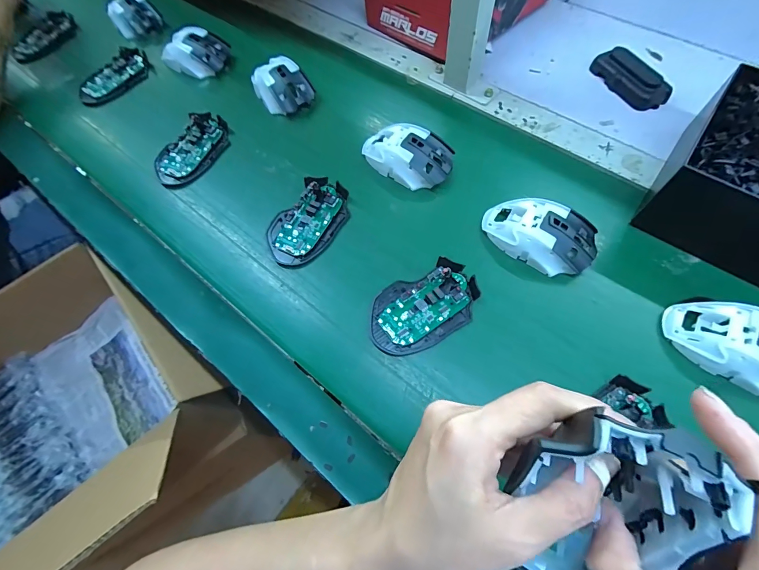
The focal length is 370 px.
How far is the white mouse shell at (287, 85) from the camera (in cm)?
50.8
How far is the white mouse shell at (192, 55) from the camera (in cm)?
55.0
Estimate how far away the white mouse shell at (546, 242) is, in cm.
38.5
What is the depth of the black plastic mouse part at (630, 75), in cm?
49.1
